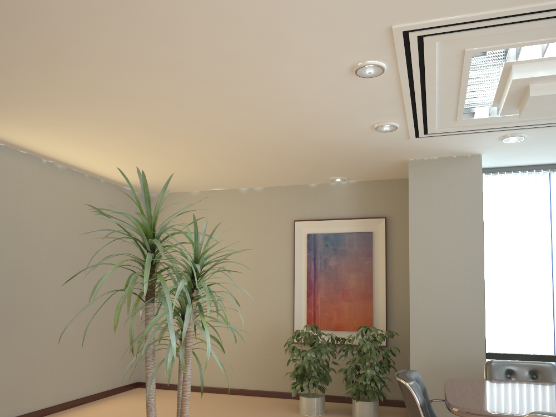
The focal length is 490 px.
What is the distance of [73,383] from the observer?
609 centimetres

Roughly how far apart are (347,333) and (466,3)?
468 centimetres

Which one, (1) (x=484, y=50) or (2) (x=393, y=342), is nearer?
(1) (x=484, y=50)

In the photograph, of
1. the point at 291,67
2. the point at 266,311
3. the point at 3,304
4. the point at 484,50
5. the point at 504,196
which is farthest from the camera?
the point at 266,311

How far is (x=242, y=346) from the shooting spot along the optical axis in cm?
698

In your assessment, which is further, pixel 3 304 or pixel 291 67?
pixel 3 304

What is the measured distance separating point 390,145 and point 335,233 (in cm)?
186

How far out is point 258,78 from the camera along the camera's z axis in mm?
3736

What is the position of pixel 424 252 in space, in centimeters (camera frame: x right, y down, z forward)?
(167, 50, 555)

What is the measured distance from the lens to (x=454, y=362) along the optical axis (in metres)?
5.25

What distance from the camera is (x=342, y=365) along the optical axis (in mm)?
6506

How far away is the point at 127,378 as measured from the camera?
7160 mm

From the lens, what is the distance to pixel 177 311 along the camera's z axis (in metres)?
2.44

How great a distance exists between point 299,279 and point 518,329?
112 inches

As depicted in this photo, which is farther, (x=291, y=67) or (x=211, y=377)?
(x=211, y=377)

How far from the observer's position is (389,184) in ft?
22.1

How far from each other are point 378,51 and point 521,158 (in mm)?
3213

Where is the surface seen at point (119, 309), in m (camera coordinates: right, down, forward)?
(-0.67, 0.42, 2.03)

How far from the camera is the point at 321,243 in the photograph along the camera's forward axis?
22.5 feet

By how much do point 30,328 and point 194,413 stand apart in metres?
2.15

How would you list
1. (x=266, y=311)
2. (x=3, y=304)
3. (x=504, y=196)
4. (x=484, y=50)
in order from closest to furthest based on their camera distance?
(x=484, y=50)
(x=3, y=304)
(x=504, y=196)
(x=266, y=311)

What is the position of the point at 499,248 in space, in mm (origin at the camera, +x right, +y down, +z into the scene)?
(2733, 499, 6032)

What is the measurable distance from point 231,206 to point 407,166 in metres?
2.68
